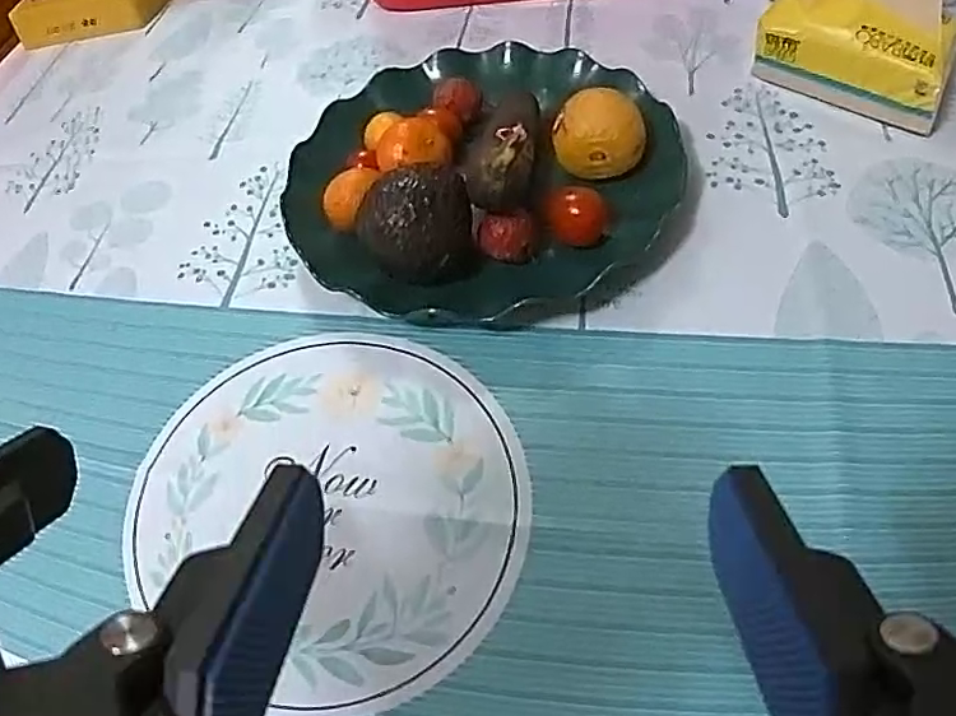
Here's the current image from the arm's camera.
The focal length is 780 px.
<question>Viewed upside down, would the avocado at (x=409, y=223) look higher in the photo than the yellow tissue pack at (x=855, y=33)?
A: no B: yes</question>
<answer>B</answer>
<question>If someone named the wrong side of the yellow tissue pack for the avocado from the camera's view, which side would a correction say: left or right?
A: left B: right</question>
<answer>A</answer>
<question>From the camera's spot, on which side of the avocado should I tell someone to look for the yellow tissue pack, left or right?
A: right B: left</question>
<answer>A</answer>
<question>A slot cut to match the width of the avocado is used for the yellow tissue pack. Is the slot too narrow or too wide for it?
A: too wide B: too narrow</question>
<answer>B</answer>
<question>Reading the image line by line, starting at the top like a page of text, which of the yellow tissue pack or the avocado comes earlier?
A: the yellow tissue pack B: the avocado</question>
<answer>A</answer>
